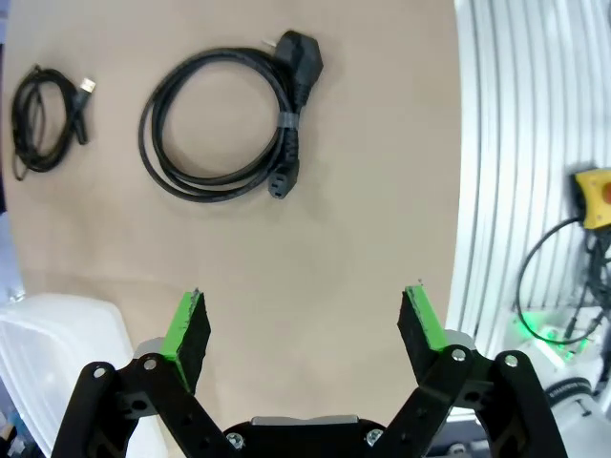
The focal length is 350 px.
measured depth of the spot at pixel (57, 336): 28 cm
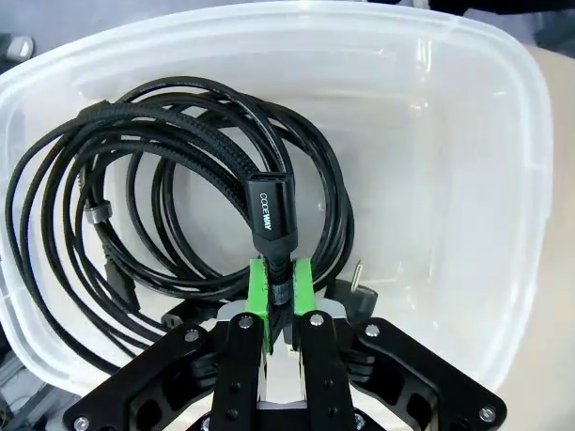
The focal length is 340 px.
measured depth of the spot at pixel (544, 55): 21 cm
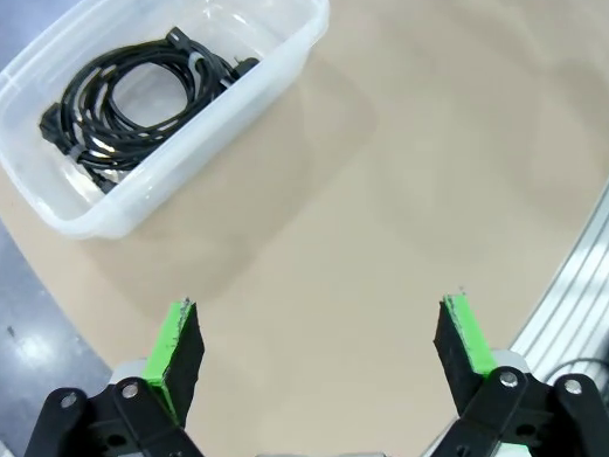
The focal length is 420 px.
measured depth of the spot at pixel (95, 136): 39 cm
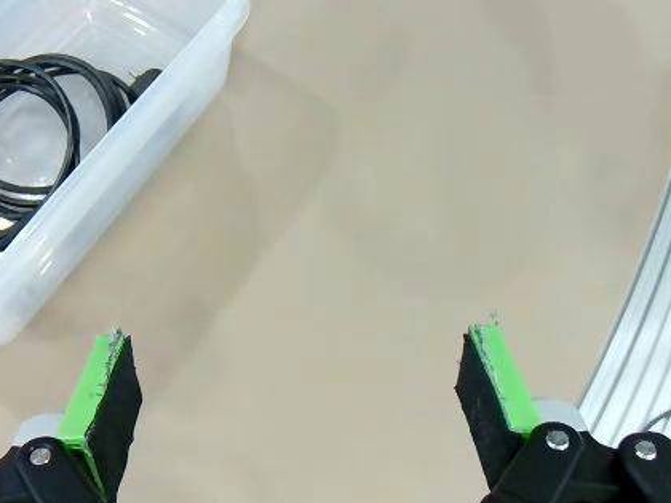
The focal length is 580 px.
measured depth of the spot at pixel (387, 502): 38 cm
